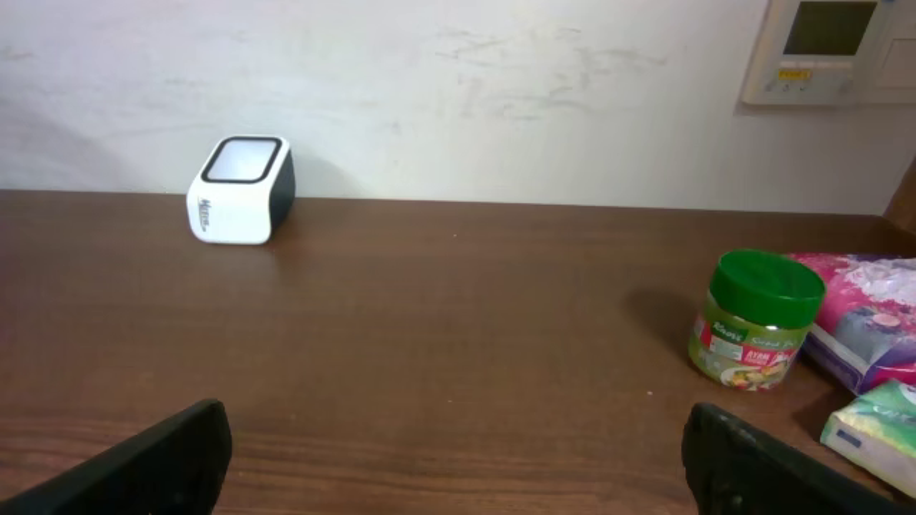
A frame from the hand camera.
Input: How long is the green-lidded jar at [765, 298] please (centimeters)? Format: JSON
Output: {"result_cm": 9.9}
